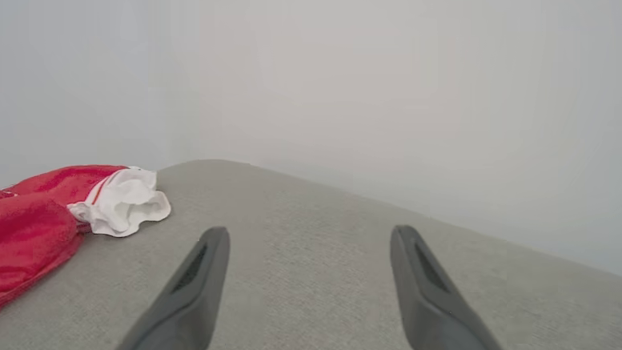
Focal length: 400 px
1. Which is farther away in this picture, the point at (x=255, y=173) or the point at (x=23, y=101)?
The point at (x=23, y=101)
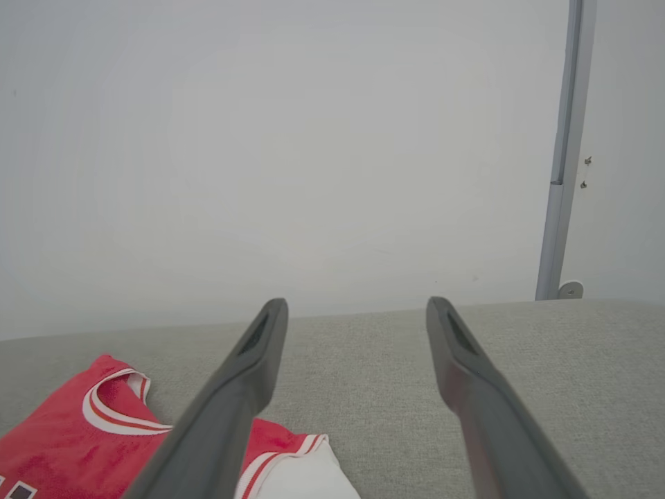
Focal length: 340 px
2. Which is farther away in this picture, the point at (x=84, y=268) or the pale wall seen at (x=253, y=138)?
The point at (x=84, y=268)
